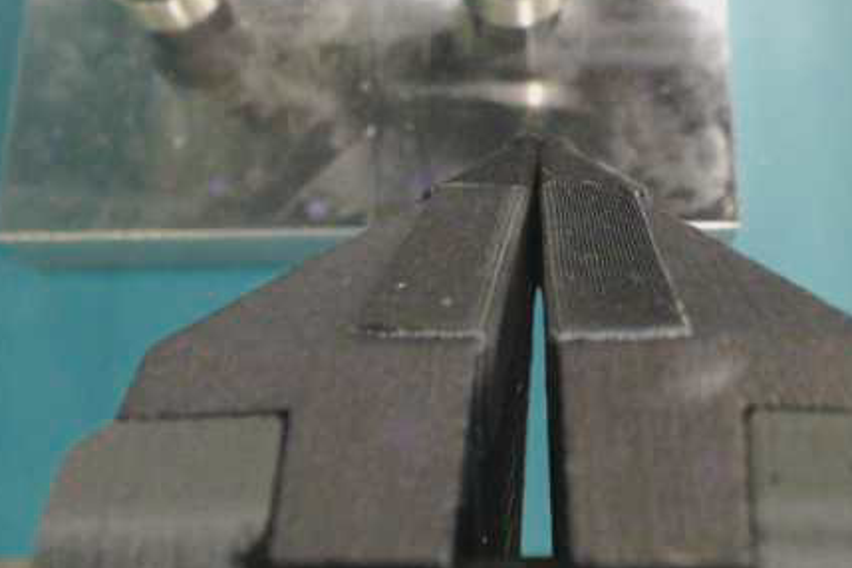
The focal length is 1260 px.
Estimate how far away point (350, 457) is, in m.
0.081
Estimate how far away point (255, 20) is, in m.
0.266
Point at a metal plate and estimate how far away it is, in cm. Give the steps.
Position in the image: (366, 92)
Edges: (22, 40), (725, 32)
Size in pixels = √((725 − 22)² + (40 − 32)²) = 703 px
Real size ≈ 14.7 cm
Distance from the camera = focal length × real size ÷ size in pixels = 1260 × 14.7 ÷ 703 = 26.3 cm
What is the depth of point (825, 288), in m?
0.266
